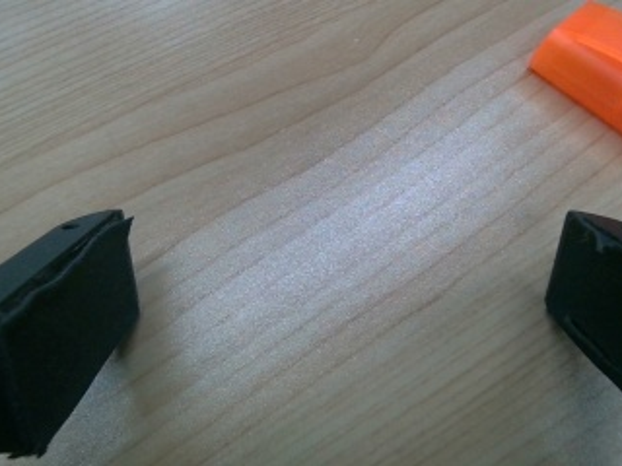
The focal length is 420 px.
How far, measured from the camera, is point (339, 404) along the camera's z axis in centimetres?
8.8

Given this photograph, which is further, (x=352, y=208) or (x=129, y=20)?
(x=129, y=20)

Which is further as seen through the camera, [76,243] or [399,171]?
[399,171]

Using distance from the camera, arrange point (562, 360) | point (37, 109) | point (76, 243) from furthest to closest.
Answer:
point (37, 109), point (562, 360), point (76, 243)

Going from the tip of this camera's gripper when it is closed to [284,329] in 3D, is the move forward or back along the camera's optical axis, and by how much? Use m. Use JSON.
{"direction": "back", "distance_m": 0.018}

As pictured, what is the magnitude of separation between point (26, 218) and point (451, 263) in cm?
10.4

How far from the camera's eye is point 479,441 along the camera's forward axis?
0.09 meters

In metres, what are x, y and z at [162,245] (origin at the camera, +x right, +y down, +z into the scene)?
(-0.036, 0.003, 0.101)

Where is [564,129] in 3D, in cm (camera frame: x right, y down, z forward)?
(7.0, -2.9, 11.5)

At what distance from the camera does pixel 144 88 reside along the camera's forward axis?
0.391 ft

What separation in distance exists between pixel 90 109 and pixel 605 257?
0.13 m

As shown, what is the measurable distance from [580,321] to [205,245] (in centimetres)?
8.0

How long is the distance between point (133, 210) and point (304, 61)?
0.211ft

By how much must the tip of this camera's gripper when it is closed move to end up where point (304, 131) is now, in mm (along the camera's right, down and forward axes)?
(-13, -30, 3)

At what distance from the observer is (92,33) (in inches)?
5.01

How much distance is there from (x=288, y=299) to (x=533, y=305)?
0.184 feet

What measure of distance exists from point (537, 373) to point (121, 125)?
11.9 cm

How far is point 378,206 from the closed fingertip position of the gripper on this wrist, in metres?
0.01

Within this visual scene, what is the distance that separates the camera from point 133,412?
0.285 ft

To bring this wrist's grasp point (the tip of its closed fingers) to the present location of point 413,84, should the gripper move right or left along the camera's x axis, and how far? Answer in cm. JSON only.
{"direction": "right", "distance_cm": 1.8}

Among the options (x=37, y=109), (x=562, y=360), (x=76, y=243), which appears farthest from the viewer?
(x=37, y=109)

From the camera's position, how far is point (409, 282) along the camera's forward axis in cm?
9.8

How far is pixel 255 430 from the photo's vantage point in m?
0.09

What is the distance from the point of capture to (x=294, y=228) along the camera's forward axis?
103 mm

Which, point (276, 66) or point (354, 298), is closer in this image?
point (354, 298)

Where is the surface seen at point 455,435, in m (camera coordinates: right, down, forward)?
(0.030, 0.042, 0.086)

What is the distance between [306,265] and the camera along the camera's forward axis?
0.10 m
